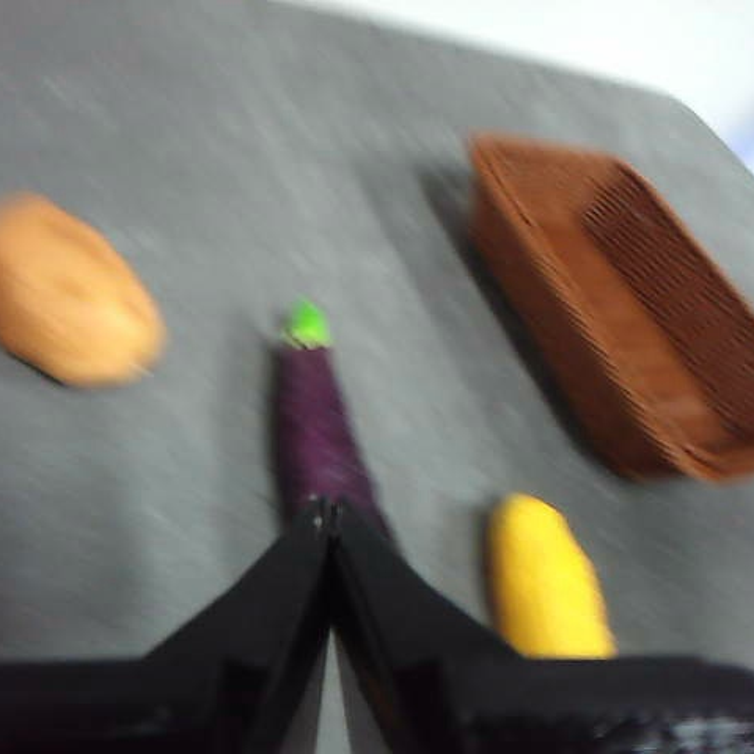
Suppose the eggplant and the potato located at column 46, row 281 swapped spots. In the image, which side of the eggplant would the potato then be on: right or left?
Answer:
Right
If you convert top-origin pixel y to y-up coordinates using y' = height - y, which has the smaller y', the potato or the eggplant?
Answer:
The eggplant
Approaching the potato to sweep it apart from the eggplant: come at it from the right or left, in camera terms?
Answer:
Right
